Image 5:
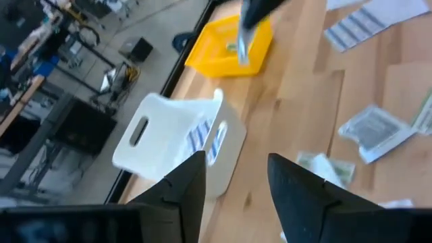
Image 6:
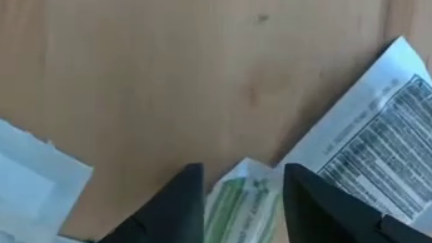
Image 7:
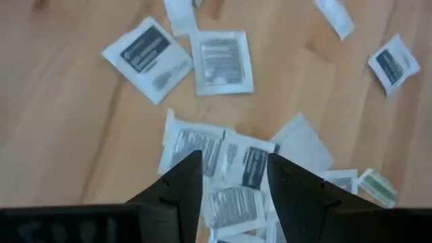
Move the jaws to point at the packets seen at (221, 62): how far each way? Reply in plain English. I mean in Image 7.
Needs 1 centimetre to the left and 4 centimetres up to point at the packets seen at (221, 62).

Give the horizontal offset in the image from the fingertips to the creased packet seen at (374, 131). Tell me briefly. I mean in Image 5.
Estimate: 16 centimetres to the right.

